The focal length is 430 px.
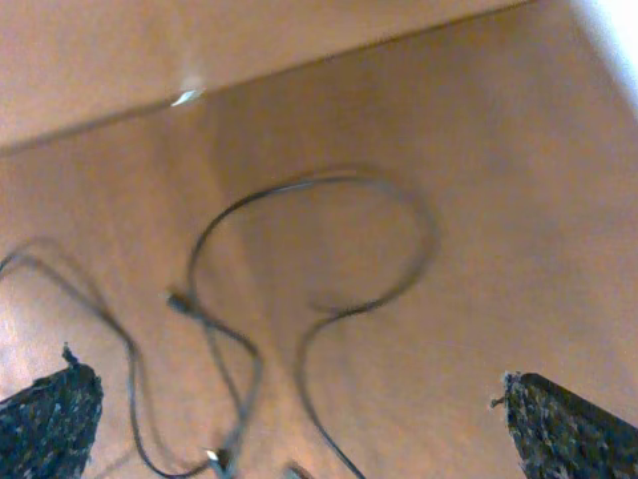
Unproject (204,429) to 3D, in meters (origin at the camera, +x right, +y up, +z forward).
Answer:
(-0.087, -0.144, 0.325)

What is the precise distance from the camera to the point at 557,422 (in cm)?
8.1

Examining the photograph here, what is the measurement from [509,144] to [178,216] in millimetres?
309

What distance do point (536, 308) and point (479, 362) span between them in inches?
2.82

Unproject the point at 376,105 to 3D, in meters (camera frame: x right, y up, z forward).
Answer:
(0.054, 0.124, 0.401)

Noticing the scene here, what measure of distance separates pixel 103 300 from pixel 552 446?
1.097 ft

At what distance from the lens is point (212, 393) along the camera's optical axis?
33.1 centimetres

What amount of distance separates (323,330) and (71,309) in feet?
0.655

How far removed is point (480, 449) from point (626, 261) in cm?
21.7

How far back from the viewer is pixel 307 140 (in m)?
0.386

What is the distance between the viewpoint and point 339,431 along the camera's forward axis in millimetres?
334

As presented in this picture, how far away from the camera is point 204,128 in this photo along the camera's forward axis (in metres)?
0.379

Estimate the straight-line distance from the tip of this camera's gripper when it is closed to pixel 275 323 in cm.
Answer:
25.7

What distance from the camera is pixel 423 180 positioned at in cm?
38.9

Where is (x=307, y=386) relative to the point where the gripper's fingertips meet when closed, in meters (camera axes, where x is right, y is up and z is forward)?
(-0.007, -0.082, 0.244)

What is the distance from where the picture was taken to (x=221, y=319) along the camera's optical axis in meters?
0.344

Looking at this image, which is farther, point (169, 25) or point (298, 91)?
point (298, 91)

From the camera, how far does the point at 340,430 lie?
0.335m

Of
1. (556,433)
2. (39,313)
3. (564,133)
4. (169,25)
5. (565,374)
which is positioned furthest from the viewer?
(564,133)

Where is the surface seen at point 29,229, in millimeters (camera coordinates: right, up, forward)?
(-234, 8, 345)

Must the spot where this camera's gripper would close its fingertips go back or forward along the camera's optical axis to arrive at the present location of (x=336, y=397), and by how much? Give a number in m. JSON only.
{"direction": "forward", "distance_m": 0.245}

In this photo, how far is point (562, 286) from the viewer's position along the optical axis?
1.248ft

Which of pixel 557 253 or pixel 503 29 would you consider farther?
pixel 503 29

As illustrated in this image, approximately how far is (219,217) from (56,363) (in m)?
0.167

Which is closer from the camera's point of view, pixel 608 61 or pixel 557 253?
pixel 557 253

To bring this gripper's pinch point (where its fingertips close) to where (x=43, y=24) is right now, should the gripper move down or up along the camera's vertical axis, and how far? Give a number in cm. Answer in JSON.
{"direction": "up", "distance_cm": 16.9}

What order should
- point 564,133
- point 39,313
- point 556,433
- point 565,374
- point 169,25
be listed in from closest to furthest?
1. point 556,433
2. point 169,25
3. point 39,313
4. point 565,374
5. point 564,133
